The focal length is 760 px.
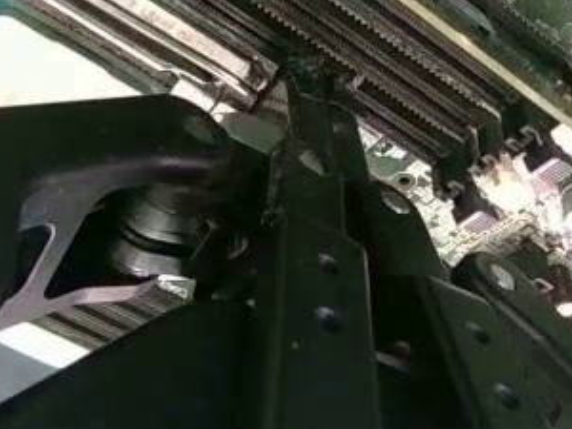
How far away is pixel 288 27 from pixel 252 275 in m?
0.07

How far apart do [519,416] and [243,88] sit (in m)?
0.10

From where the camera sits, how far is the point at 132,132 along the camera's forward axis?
101mm

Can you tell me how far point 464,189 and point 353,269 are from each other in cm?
7.7

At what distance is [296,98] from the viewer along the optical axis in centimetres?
14.0

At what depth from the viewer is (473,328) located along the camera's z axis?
0.09m

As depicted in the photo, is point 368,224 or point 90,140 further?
point 368,224

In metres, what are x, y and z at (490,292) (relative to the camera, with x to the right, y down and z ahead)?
(0.030, 0.011, 0.115)

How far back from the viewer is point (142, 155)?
98 mm

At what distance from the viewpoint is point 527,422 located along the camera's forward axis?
0.269 ft

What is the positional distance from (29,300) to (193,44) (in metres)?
0.08

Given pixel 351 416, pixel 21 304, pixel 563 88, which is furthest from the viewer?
pixel 563 88

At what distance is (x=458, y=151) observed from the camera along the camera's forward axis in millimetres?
166

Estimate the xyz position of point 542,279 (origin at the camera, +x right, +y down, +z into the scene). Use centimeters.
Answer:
(6.4, 1.6, 19.3)

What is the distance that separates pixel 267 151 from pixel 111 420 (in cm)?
6.7

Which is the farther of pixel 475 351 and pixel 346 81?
pixel 346 81

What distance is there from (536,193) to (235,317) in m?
0.09

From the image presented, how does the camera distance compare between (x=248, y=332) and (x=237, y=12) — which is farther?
(x=237, y=12)

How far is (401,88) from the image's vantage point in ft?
0.52

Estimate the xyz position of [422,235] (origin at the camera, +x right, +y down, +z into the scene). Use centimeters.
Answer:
(2.1, 0.3, 11.9)

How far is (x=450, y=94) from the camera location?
0.519 feet

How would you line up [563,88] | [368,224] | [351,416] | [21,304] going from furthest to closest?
[563,88] > [368,224] > [21,304] > [351,416]

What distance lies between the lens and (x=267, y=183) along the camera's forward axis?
117 mm
